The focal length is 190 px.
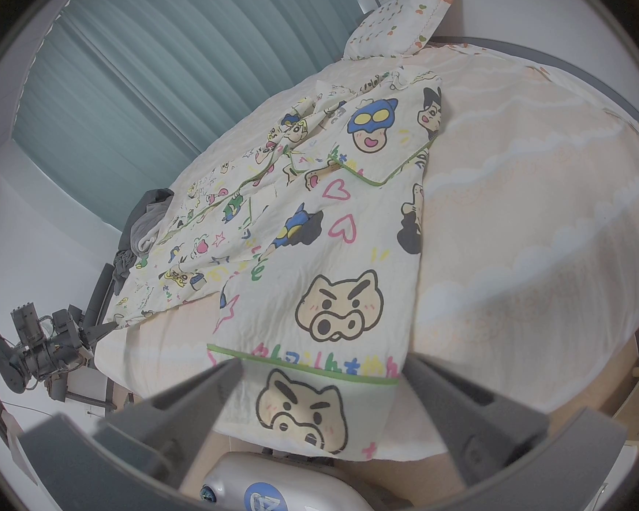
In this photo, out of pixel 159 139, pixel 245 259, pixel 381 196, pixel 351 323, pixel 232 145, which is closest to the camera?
pixel 351 323

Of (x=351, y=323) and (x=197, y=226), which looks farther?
(x=197, y=226)

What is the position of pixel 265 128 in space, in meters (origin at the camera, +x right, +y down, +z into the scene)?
(-0.151, -0.360, 0.469)

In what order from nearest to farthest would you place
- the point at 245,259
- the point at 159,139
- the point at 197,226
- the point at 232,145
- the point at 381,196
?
1. the point at 381,196
2. the point at 245,259
3. the point at 197,226
4. the point at 232,145
5. the point at 159,139

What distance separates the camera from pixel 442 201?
10.8 cm

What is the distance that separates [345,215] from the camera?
12.9 centimetres

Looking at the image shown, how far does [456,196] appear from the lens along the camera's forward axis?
10.5 centimetres

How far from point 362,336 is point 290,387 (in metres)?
0.046

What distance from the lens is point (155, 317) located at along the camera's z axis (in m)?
0.224

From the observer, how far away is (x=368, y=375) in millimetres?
75

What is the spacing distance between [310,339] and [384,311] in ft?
0.135

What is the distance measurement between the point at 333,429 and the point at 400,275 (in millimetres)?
83

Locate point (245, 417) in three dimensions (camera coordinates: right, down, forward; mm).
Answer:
(-45, 98, 87)

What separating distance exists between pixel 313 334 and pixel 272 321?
0.085 feet

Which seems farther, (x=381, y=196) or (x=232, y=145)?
(x=232, y=145)

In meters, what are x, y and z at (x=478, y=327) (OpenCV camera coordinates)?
(0.071, 0.031, 0.066)

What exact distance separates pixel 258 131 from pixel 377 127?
50.3 centimetres

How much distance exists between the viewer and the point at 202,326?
0.156 meters

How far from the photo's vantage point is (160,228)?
51.3 cm

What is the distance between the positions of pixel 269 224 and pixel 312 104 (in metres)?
0.282

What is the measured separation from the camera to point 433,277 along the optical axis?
3.44 inches

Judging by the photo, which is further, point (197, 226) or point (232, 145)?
point (232, 145)

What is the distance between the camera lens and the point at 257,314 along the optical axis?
4.12 inches
